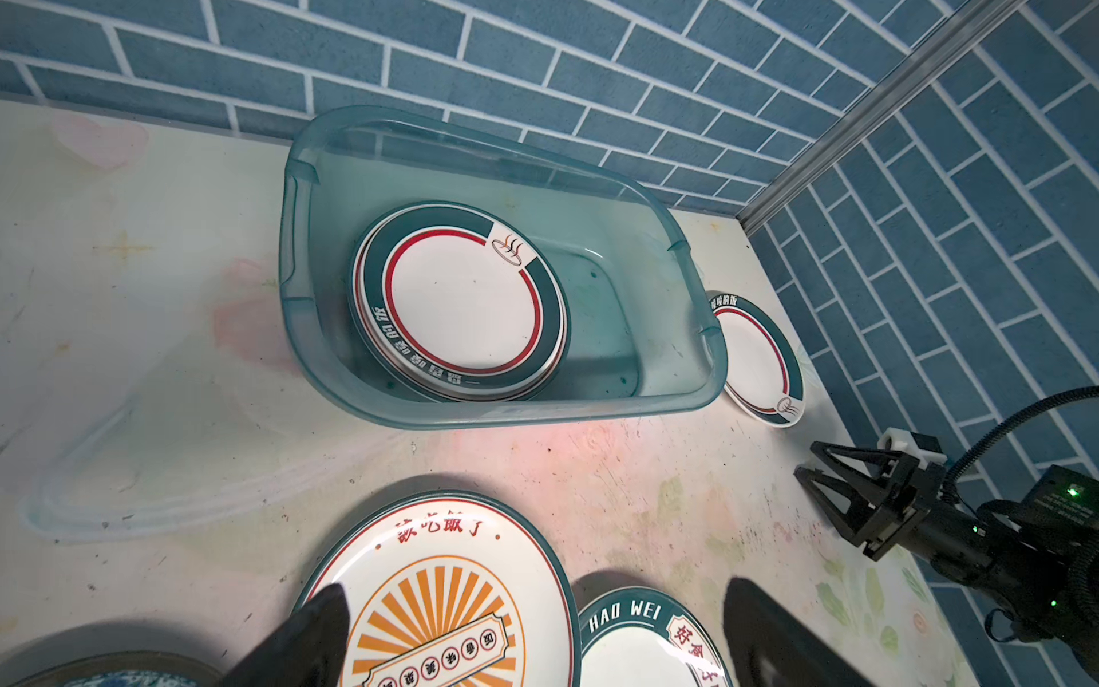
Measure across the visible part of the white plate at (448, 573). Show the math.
True size ≈ 17.2 cm
Opposite edges: (305, 589), (570, 589)
Apparent size = 570 - 305 = 265 px
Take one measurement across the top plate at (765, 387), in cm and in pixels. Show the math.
True size ≈ 18.1 cm
Opposite edges: (749, 301), (771, 424)
Apparent size = √((771 - 749)² + (424 - 301)²) = 125 px
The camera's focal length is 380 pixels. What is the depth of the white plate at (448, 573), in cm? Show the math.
Depth = focal length · true size / apparent size = 380 · 17.2 / 265 = 24.7 cm
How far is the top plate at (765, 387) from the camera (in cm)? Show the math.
Depth = focal length · true size / apparent size = 380 · 18.1 / 125 = 55.0 cm
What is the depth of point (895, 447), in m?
0.43
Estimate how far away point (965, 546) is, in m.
0.35
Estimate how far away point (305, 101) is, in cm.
35.7
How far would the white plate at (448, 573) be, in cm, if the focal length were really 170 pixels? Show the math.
Depth = focal length · true size / apparent size = 170 · 17.2 / 265 = 11.0 cm
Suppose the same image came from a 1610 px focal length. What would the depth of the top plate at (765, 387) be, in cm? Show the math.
Depth = focal length · true size / apparent size = 1610 · 18.1 / 125 = 233.1 cm
